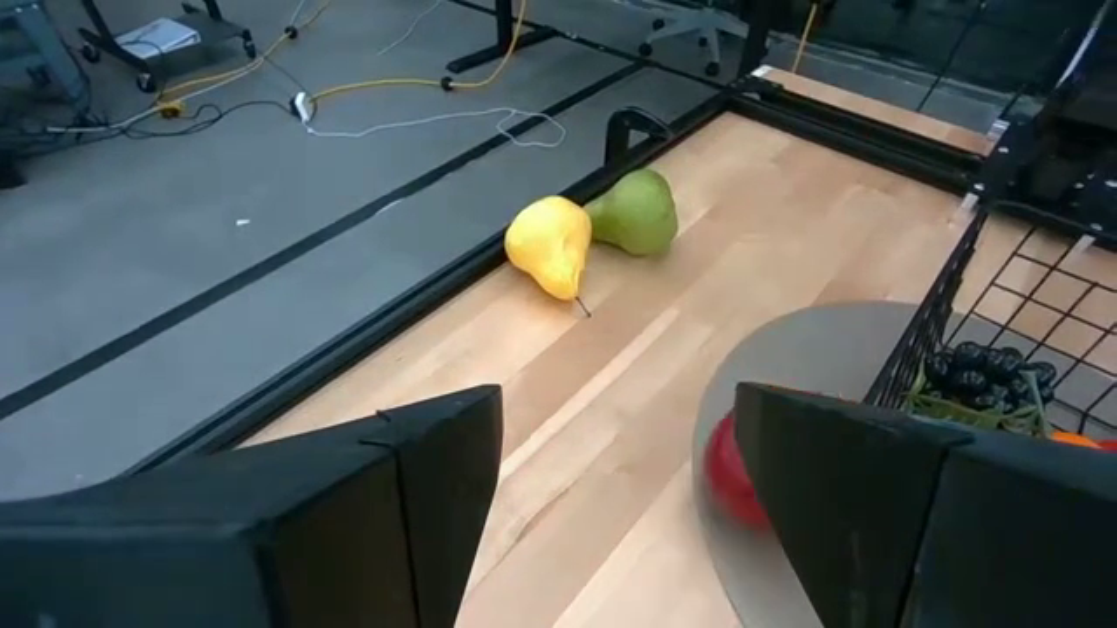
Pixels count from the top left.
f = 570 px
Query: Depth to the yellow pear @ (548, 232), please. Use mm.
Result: approximately 509 mm
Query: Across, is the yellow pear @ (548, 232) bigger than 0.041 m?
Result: yep
